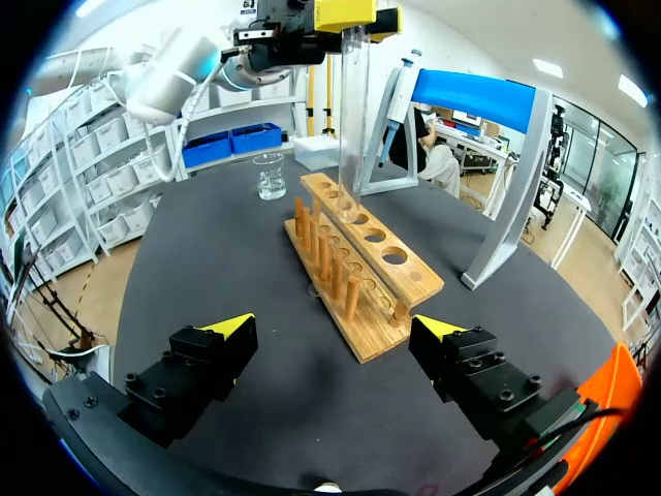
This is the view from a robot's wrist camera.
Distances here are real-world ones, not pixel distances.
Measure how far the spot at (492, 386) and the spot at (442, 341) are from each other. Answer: 3.2 centimeters
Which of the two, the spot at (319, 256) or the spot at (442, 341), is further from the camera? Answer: the spot at (319, 256)
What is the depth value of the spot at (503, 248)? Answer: 28.8 centimeters
